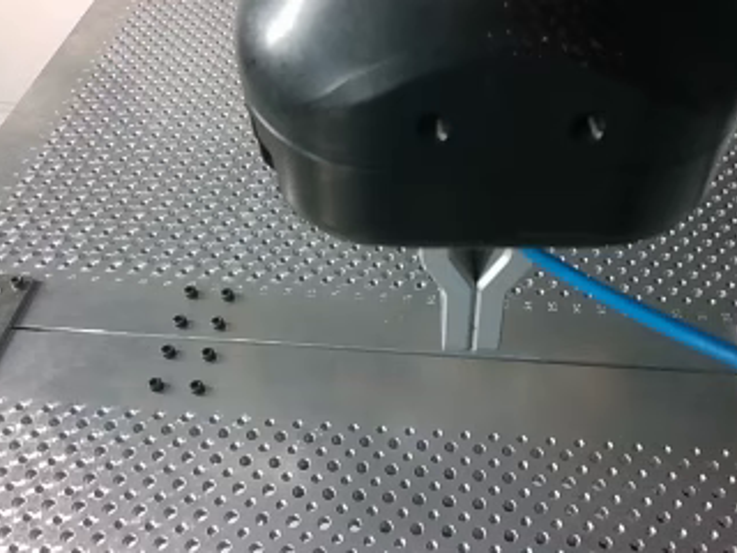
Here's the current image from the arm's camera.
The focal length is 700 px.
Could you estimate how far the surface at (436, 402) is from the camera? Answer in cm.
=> 50.8cm
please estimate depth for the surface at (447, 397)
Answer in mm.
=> 510mm
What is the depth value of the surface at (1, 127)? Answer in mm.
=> 749mm
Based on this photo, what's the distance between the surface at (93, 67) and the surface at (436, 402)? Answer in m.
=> 0.576m
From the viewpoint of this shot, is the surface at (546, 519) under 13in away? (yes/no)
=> No
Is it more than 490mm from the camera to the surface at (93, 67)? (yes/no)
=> Yes
